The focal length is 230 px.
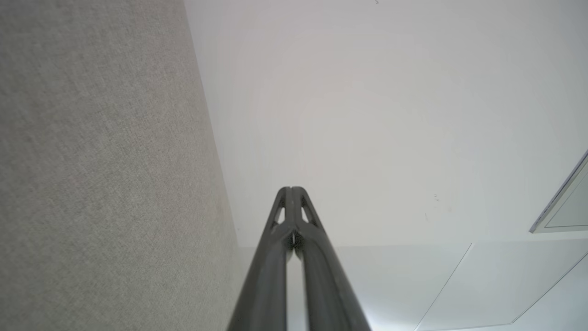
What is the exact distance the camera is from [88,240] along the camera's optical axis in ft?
0.51

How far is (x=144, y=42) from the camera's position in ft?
0.73

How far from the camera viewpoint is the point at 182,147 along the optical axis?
0.939 feet

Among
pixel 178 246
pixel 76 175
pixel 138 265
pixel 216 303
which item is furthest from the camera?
pixel 216 303

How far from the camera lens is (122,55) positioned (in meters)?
0.19

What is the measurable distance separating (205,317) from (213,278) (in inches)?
2.20

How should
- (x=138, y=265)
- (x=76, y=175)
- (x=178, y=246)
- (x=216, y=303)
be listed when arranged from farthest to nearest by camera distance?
1. (x=216, y=303)
2. (x=178, y=246)
3. (x=138, y=265)
4. (x=76, y=175)

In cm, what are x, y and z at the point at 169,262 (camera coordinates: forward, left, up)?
(24.8, 13.7, -11.7)

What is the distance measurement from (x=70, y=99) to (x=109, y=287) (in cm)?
14.3

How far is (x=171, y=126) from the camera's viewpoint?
0.868 ft

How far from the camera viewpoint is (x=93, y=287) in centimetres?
15.9

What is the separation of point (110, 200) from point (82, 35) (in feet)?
0.40

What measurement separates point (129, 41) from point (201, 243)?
264mm

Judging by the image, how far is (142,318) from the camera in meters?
0.21

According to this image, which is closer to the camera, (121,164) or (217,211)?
(121,164)

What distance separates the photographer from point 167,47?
0.27 meters

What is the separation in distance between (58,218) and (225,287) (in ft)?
1.20

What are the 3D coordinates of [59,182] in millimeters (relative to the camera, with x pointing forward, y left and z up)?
(138, 148, -16)

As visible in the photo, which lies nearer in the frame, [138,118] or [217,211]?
[138,118]

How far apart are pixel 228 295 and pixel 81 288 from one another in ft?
1.18

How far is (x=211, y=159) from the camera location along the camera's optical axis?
39.1 centimetres

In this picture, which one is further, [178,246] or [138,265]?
[178,246]

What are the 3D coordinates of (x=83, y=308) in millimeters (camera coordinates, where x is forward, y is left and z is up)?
(151, 148, -108)
